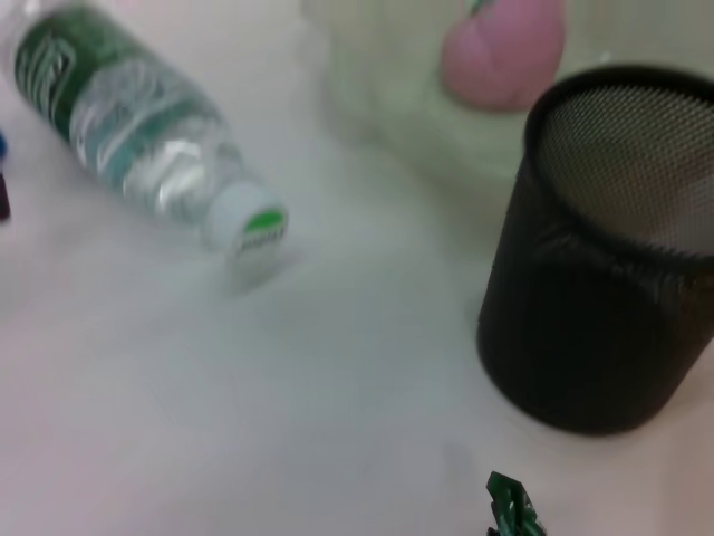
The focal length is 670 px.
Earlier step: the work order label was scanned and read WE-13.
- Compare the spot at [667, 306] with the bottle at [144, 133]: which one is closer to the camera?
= spot at [667, 306]
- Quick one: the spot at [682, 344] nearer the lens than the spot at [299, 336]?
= yes
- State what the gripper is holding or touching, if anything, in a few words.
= Nothing that can be seen
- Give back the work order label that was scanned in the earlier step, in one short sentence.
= The scanned work order label was WE-13.
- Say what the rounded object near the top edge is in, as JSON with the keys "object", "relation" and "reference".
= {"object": "rounded pink object", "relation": "in", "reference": "pale translucent container"}
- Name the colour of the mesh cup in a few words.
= Black
